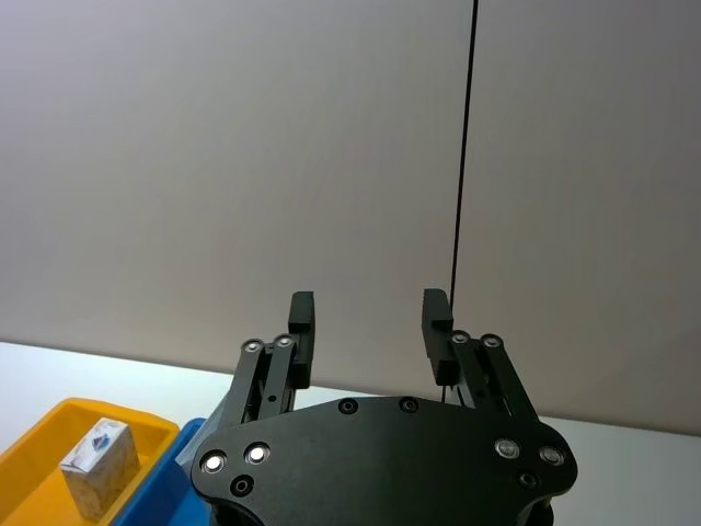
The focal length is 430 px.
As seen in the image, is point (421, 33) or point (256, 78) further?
point (256, 78)

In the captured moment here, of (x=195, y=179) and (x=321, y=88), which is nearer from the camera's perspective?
(x=321, y=88)

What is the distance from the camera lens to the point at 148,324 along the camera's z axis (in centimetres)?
67.2

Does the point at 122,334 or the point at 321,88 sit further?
the point at 122,334

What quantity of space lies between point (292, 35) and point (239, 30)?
2.22 inches

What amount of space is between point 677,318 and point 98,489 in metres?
0.663

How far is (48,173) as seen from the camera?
562mm

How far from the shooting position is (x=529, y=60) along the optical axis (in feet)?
1.292

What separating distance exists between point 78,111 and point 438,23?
426mm

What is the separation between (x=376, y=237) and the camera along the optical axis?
0.515m

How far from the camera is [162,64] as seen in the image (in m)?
0.462

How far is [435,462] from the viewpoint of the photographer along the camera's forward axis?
10.5 centimetres

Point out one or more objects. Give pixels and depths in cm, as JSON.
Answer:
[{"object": "cream floral carton", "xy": [100, 466], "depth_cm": 43.6}]

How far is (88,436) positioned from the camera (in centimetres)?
44.4

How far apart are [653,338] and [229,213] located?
0.538 meters

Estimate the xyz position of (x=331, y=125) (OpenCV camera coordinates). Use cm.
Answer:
(-2.3, -14.5, 45.9)

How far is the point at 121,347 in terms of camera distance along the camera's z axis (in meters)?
0.713

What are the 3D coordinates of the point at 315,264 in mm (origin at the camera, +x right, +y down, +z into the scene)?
(-47, 4, 552)
